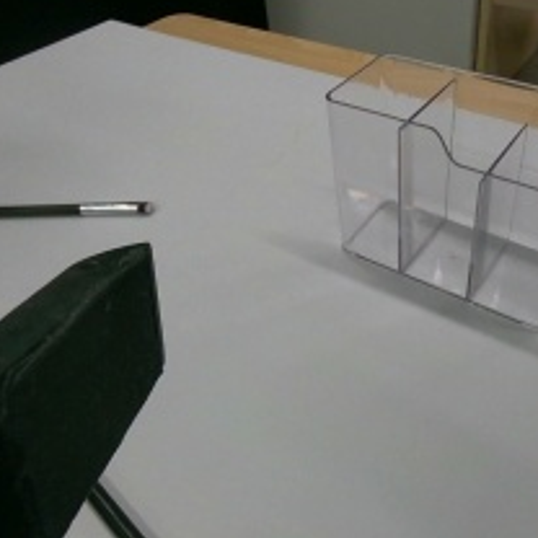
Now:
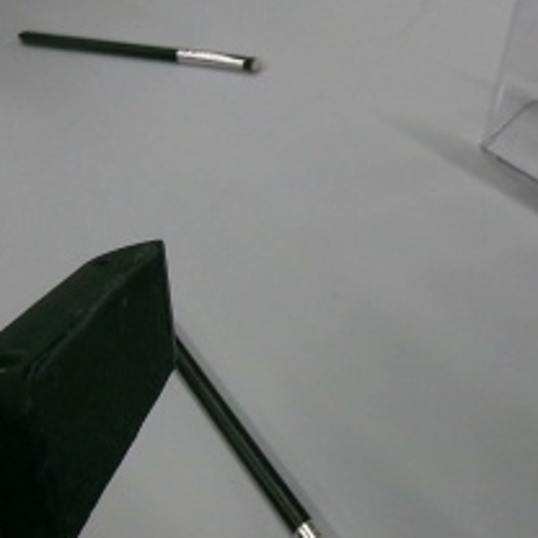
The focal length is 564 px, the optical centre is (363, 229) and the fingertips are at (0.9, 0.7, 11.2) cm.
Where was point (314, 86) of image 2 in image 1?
[201, 218]
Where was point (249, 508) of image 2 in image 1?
out of view
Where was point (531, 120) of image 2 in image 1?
[385, 218]
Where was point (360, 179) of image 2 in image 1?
[240, 291]
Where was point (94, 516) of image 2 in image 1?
out of view
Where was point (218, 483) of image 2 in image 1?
out of view
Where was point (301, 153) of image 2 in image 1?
[189, 277]
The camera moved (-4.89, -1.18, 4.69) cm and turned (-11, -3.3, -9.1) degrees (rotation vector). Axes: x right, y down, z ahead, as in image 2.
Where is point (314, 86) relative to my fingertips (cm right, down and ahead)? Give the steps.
In image 1: (201, 218)
Lens distortion: small
With the camera's turn undone = (201, 218) rotated by (11, 3.3, 9.1) degrees = (244, 86)
Disparity in x = 244 - 314 = -70 px
Pixels from centre = 244 - 363 = -119 px
Depth = (focal length * move right - pixels from centre * move ahead) / disparity = (564 * (-4.89) - (-119) * 4.69) / (-70) = (-2757.96 - (-558.11)) / (-70) = -2199.85 / (-70) = 31.4 cm
Right of the camera = (x - centre x) * depth / focal length = (314 - 363) * 31.4 / 564 = -2.7 cm
Down from the camera = (y - centre y) * depth / focal length = (86 - 229) * 31.4 / 564 = -8.0 cm
Offset = (right, down, depth) - fingertips = (-2.7, -8.0, 31.4) - (0.9, 0.7, 11.2) = (-3.6, -8.7, 20.2) cm
Between the fingers? no
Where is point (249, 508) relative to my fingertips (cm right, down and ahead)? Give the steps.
In image 1: out of view, so can't triangulate
Depth ~ 18.1 cm
Right of the camera = (x - centre x) * depth / focal length = (249 - 363) * 18.1 / 564 = -3.7 cm
Down from the camera = (y - centre y) * depth / focal length = (508 - 229) * 18.1 / 564 = 9.0 cm
Offset = (right, down, depth) - fingertips = (-3.7, 9.0, 18.1) - (0.9, 0.7, 11.2) = (-4.6, 8.3, 6.9) cm
Between the fingers? no
